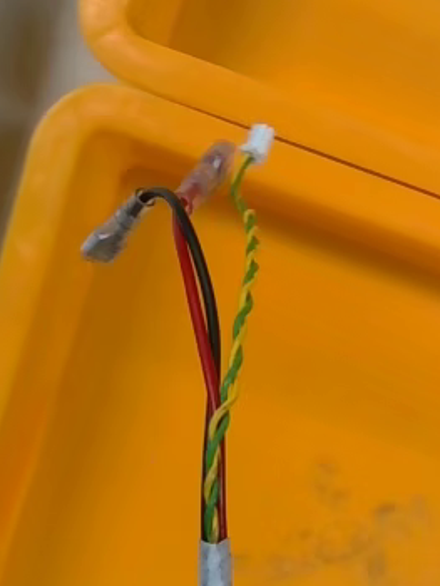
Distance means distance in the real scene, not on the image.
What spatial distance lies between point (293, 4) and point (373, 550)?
24.3 cm

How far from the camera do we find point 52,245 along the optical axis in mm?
229

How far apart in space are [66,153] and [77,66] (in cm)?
8.1

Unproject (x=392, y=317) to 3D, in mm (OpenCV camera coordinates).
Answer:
(76, 11, 292)

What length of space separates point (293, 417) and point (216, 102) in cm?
14.4

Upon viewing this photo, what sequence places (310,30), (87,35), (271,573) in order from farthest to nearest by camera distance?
1. (271,573)
2. (310,30)
3. (87,35)

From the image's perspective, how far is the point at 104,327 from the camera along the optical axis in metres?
0.296

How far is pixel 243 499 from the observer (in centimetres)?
30.1

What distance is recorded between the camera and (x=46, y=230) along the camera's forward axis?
0.228 m

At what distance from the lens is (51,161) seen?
22.5 cm

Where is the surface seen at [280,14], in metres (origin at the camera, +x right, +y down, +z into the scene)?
(0.025, -0.114, 0.282)

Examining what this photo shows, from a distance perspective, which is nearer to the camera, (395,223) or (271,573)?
(395,223)

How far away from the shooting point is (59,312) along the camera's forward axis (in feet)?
0.906

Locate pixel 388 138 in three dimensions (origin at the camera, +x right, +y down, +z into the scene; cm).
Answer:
(5.6, -5.1, 22.3)

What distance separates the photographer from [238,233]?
291 millimetres

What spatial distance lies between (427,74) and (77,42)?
147 mm

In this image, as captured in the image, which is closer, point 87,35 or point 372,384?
point 87,35

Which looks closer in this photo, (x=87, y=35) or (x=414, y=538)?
(x=87, y=35)

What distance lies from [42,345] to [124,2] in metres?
0.128

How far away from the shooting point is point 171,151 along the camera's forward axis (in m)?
0.227

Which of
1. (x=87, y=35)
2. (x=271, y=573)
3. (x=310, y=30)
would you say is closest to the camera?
(x=87, y=35)

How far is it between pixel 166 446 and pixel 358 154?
0.156 meters

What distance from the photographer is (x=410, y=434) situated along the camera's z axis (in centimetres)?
29.6
